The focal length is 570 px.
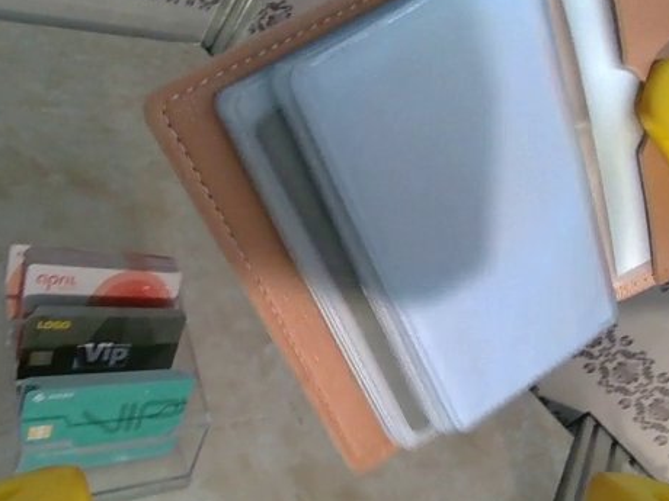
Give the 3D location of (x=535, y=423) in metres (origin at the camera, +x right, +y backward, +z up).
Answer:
(0.225, -0.624, -0.193)

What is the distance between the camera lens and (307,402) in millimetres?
445

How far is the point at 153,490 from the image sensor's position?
323 mm

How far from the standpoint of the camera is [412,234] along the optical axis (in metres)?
0.123

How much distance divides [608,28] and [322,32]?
2.76 inches

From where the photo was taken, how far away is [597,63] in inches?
5.42

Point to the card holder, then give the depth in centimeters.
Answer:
(444, 185), 12.4 centimeters

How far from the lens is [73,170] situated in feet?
1.571

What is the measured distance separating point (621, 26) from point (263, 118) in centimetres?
8.7

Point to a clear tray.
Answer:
(175, 439)

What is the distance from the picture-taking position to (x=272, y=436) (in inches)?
15.83

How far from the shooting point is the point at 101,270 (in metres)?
0.315

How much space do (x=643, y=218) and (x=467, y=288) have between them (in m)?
0.063

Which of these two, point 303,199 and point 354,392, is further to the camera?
point 354,392

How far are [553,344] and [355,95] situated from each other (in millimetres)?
83

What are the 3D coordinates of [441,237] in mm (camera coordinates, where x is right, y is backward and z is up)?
(23, -126, 3)

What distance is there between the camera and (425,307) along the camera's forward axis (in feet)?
0.419

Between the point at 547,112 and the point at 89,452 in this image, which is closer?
the point at 547,112
